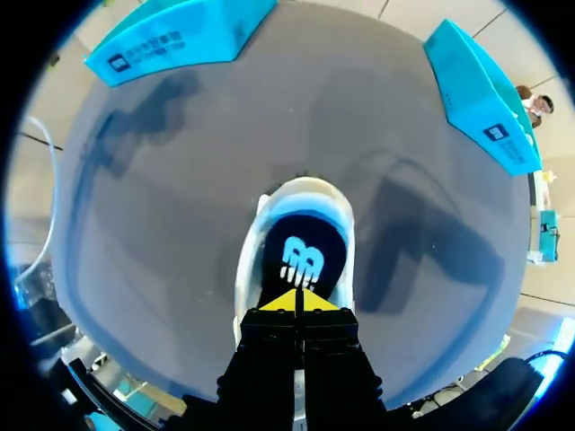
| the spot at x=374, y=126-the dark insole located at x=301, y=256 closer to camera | The dark insole located at x=301, y=256. |
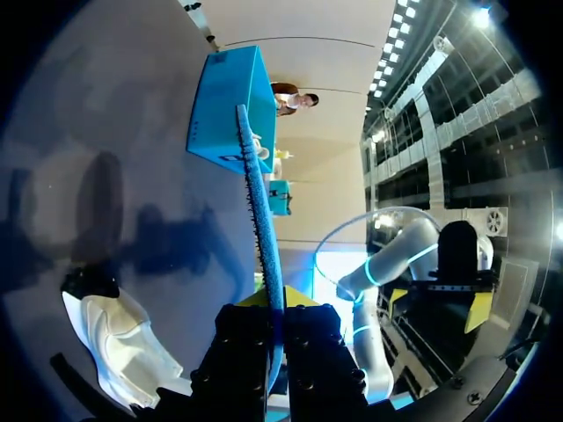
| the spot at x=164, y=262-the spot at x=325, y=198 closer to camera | The spot at x=164, y=262. |
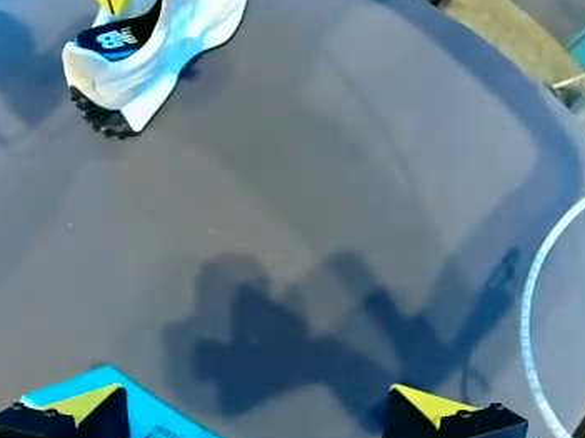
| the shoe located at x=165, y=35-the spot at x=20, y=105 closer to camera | The shoe located at x=165, y=35. |
